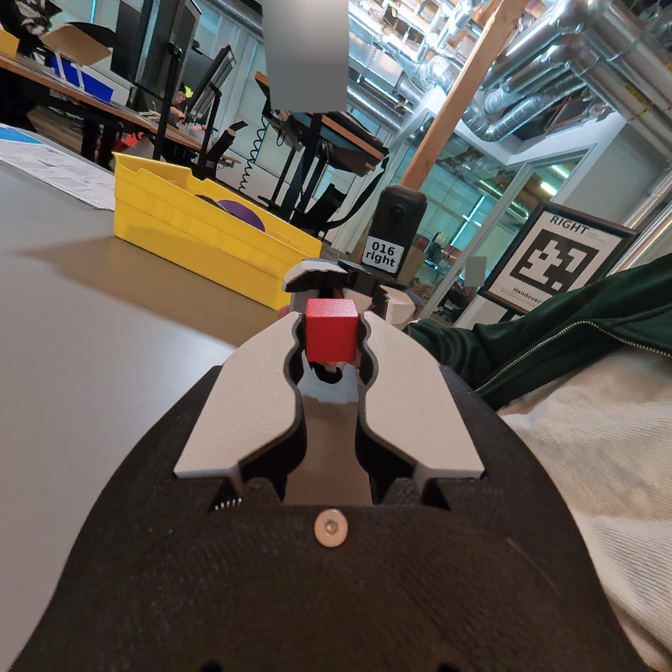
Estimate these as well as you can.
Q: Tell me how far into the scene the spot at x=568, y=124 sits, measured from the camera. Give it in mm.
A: 2845 mm.
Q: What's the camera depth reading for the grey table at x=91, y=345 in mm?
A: 219 mm.
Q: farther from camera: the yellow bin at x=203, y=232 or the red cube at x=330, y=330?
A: The yellow bin.
